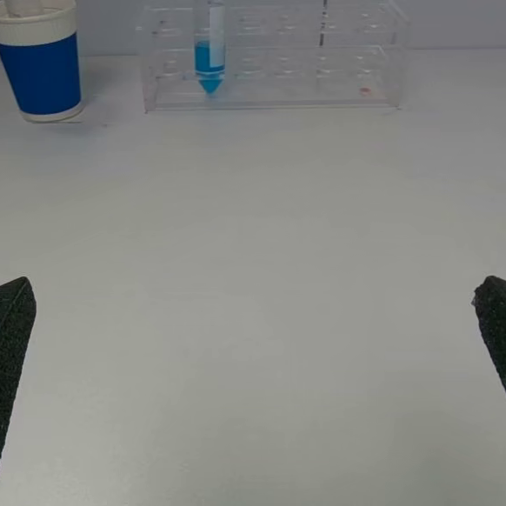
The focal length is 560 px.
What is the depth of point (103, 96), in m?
0.571
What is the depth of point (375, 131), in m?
0.479
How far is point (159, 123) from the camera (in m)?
0.509
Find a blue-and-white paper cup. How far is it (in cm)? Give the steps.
Pixel: (38, 44)
Opposite edges: (3, 63), (77, 58)
Size in pixels = √((77 - 3)² + (63 - 58)²) = 74 px
Actual size ≈ 6.5 cm
Distance = focal length × actual size / size in pixels = 560 × 6.5 / 74 = 49.2 cm
